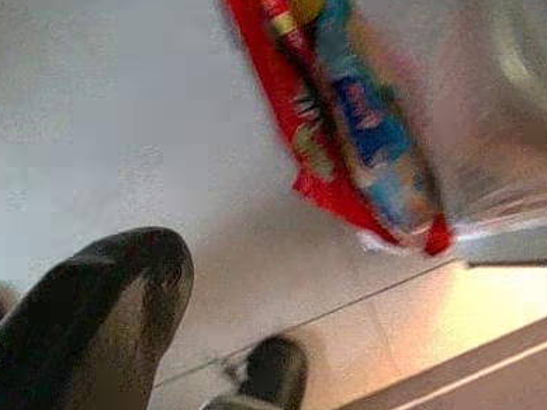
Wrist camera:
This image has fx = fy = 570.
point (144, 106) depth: 27 inches.
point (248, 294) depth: 26 inches.
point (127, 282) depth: 3 inches.
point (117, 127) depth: 27 inches.
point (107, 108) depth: 27 inches.
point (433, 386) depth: 25 inches.
